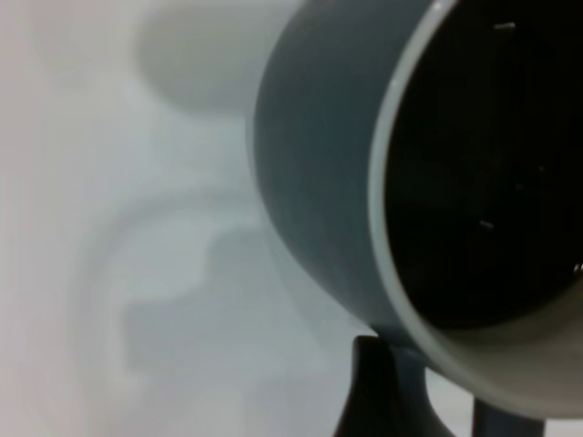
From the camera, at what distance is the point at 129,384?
181 millimetres

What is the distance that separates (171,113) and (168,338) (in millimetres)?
72

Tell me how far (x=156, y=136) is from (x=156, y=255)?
0.037m

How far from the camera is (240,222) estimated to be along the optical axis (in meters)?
0.177

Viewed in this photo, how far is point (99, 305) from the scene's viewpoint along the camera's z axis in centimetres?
17.3

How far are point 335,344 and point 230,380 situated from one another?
1.50 inches

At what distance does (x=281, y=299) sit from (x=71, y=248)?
0.068 meters

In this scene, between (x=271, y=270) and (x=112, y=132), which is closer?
(x=112, y=132)

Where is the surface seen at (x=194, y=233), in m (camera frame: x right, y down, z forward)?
(-0.029, 0.003, 0.175)

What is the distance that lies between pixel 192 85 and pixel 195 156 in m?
0.021

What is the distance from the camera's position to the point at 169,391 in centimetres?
18.5

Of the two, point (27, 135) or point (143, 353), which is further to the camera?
point (143, 353)

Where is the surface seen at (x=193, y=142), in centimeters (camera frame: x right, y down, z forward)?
(-2.8, -2.5, 16.8)

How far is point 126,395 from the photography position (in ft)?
0.595

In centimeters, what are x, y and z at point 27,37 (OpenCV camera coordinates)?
(-7.0, -5.0, 15.2)

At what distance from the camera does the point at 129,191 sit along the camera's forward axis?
6.59 inches

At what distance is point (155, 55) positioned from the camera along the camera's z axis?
0.525 ft

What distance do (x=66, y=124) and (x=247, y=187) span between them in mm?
55

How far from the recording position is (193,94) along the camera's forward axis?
0.165 m

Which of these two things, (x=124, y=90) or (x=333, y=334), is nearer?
(x=124, y=90)

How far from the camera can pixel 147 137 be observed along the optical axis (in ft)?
0.541
